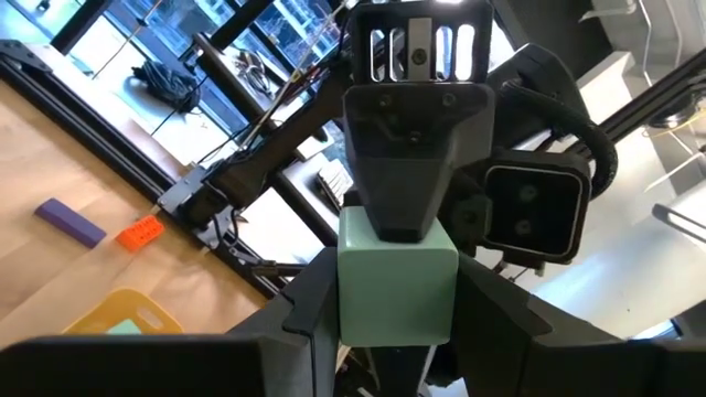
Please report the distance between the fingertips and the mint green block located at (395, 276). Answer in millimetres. 20
